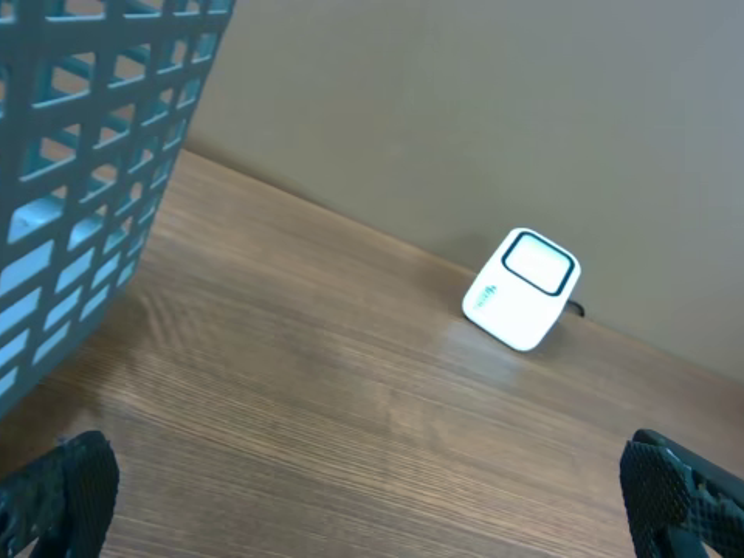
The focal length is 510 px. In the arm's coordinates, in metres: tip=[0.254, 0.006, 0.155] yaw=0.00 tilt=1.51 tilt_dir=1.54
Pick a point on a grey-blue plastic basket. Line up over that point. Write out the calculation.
Grey-blue plastic basket: pixel (19, 203)
Going straight down, the gripper lands: below the image
Gap right in the image ≈ -0.104 m
Gap up in the image ≈ 0.072 m
Image right, in the arm's axes = (cos(yaw), sin(yaw)) = (cos(0.00), sin(0.00)) = (1.000, 0.000)
Image up, in the arm's axes = (-sin(yaw), cos(yaw)) = (0.000, 1.000)
Move = gap right × image right + gap up × image up = -0.104 × (1.000, 0.000) + 0.072 × (0.000, 1.000) = (-0.104, 0.072) m
New position = tip + move = (0.254, 0.006) + (-0.104, 0.072) = (0.150, 0.078) m
Distance to move = √((-0.104)² + 0.072²) = 0.126 m
Lined up to begin with (within 0.02 m)? 0.126 ≥ 0.02, so no
